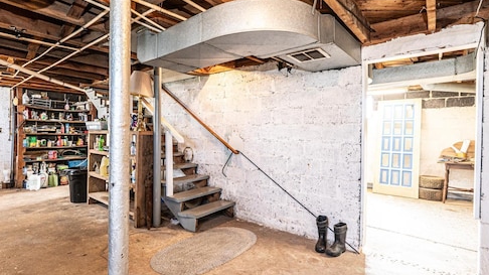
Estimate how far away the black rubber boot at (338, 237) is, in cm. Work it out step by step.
Opposite edges: (344, 222), (333, 257)
Actual size: about 38.9 cm
Size in the image = sqrt((344 - 333)^2 + (257 - 222)^2) = 37 px
Focal length: about 280 px
Depth = focal length * actual size / size in the image = 280 * 38.9 / 37 = 294.4 cm
